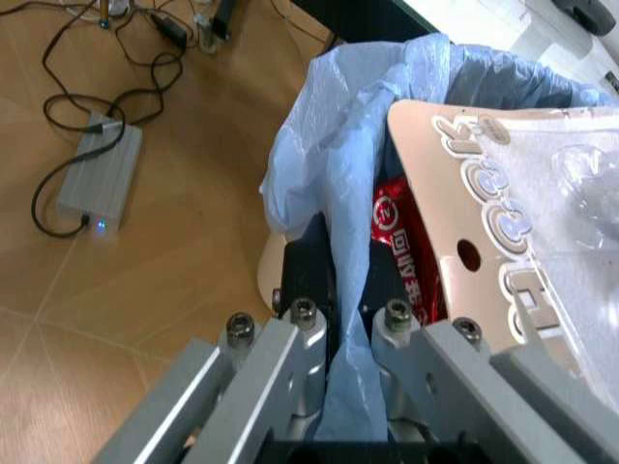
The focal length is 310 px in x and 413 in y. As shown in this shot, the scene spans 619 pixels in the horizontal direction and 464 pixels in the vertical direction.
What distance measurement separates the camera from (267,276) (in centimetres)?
87.2

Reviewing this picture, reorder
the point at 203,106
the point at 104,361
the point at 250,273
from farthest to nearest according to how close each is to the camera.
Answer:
the point at 203,106, the point at 250,273, the point at 104,361

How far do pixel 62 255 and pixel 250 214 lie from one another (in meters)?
0.502

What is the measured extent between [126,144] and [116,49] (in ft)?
1.143

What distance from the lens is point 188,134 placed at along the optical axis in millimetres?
1047

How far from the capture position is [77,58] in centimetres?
96.2

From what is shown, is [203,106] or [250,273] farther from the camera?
[203,106]

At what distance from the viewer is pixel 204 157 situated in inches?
41.03

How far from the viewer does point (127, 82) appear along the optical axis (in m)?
1.012

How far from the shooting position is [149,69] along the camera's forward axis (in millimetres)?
1075

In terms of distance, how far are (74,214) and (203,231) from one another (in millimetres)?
315

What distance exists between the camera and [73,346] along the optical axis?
2.229 feet

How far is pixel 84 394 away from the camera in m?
0.656

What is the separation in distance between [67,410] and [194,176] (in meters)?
0.561

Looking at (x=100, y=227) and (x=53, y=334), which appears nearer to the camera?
(x=53, y=334)

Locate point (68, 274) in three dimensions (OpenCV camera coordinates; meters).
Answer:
(-0.565, 0.072, 0.727)

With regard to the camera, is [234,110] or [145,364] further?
[234,110]

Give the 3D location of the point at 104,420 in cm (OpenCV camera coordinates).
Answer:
(-43.1, 29.9, 65.5)

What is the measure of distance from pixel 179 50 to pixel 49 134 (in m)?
0.517

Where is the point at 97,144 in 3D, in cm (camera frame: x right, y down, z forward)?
(-56.9, -17.9, 83.5)

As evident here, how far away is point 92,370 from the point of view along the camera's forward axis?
67.8 cm

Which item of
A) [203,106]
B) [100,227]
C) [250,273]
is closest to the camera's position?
[100,227]

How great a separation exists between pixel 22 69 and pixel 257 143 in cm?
69.3
